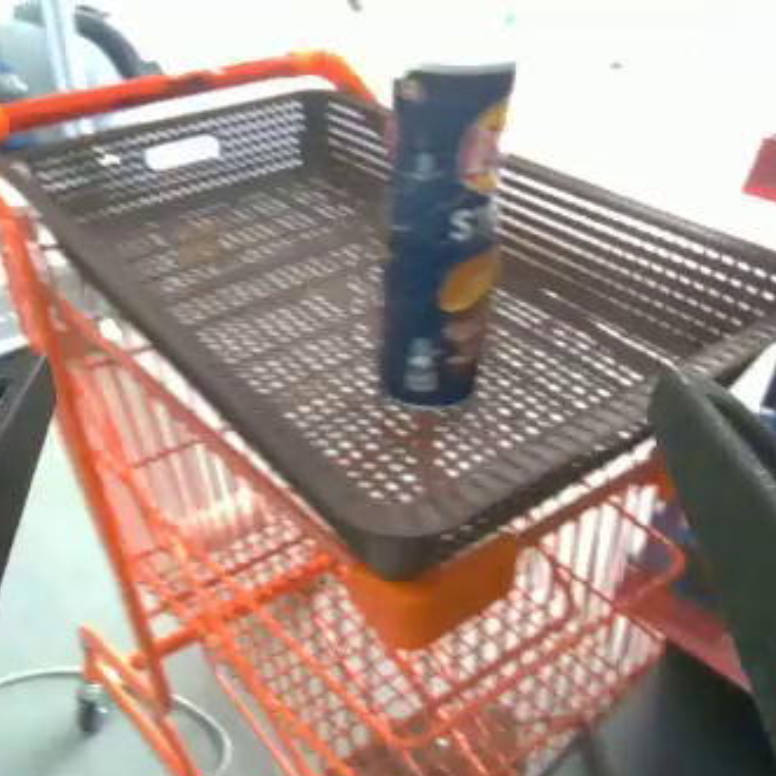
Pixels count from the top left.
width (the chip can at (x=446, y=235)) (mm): 58
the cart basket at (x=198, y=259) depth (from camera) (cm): 65
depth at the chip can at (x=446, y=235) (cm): 41
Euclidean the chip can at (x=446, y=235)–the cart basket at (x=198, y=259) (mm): 285
